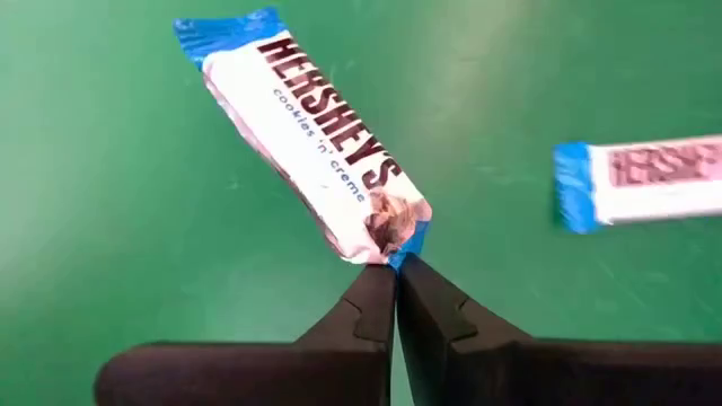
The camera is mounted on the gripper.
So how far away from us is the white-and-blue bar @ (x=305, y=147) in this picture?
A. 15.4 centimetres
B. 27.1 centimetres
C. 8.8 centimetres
C
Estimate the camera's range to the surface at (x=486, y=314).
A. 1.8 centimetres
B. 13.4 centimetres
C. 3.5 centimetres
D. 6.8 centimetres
D
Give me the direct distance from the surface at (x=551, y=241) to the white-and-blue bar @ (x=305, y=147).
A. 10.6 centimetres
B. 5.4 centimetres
A
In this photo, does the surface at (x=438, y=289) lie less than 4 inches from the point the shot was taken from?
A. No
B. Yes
B
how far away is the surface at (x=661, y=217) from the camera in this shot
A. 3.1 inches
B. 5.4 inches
B
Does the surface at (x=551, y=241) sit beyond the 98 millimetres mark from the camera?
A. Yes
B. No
A
